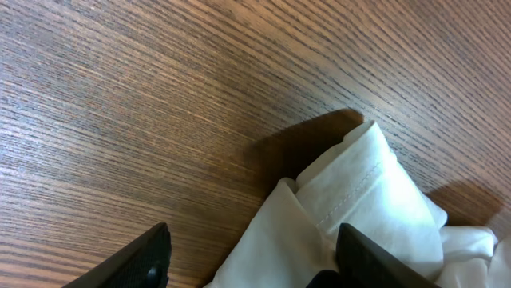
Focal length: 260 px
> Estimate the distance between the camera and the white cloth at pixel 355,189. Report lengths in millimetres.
117 millimetres.
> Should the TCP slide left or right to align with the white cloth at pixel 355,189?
Right.
